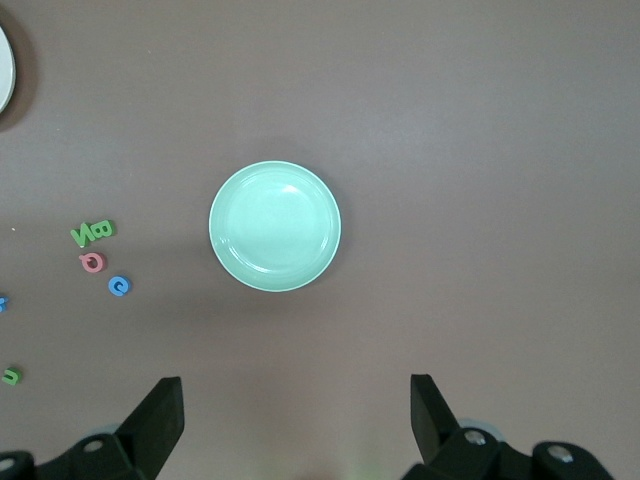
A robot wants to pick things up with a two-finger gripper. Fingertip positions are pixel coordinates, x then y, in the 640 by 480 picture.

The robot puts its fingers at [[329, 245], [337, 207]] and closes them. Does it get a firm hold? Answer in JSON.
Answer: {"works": false, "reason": "too_narrow"}

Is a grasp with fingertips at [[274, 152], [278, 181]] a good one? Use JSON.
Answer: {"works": true}

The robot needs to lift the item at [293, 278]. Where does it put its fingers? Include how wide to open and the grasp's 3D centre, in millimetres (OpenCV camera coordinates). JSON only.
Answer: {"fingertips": [[313, 226], [353, 226]], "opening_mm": 61, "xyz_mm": [17, -23, 599]}

